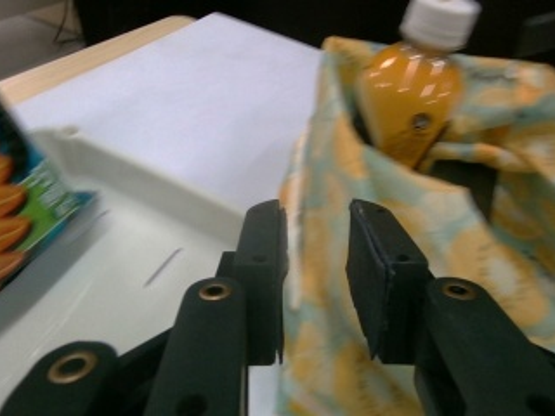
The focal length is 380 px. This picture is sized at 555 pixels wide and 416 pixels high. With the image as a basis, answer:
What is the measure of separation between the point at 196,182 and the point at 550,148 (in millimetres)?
260

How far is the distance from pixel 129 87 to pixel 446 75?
0.317 meters

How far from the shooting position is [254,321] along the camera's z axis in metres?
0.074

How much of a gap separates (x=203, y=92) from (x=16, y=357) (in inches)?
11.65

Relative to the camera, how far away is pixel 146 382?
0.214ft

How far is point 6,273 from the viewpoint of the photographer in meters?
0.191

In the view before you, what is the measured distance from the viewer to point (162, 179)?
0.256 m

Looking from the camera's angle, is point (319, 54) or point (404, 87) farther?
point (319, 54)

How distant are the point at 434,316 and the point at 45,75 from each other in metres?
0.477

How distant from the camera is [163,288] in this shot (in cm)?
23.5

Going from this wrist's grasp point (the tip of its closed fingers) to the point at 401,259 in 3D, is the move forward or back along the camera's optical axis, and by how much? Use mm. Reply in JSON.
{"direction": "back", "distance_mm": 37}

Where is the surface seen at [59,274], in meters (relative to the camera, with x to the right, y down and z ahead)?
(-0.134, 0.041, 0.231)

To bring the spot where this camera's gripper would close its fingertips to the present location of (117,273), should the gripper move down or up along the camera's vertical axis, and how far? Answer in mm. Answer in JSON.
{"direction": "down", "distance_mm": 34}

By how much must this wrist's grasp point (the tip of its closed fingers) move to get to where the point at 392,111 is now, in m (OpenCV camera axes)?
(0.050, -0.058, 0.083)

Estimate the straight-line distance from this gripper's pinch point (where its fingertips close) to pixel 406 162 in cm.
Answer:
12.3

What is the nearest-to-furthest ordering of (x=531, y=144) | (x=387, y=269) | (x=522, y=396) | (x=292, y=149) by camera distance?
(x=522, y=396), (x=387, y=269), (x=531, y=144), (x=292, y=149)

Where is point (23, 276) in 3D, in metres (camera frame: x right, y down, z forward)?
(-0.153, 0.041, 0.226)

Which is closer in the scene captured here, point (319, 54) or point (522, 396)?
point (522, 396)

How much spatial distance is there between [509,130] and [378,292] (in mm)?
243

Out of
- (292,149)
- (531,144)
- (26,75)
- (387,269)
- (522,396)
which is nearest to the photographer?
(522,396)

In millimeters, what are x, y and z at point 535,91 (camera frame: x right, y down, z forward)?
(172, -78, 248)

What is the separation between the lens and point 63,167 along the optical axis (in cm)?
28.6

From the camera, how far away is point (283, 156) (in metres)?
0.349

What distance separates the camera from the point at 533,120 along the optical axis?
25.3 centimetres

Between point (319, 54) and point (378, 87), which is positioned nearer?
point (378, 87)

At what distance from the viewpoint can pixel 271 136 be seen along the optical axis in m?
0.369
